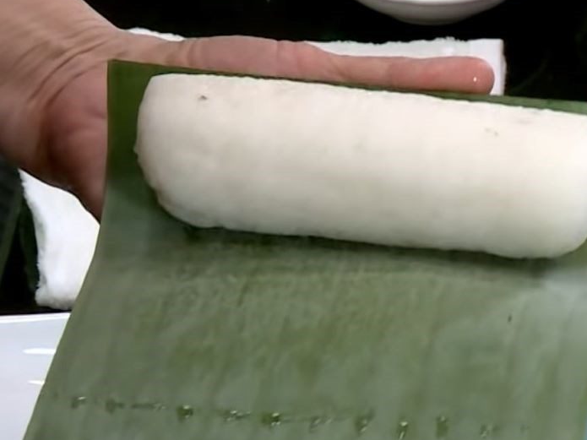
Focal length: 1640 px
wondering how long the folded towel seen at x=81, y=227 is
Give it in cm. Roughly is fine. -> The overall length of the folded towel seen at x=81, y=227 works out to 23 cm.
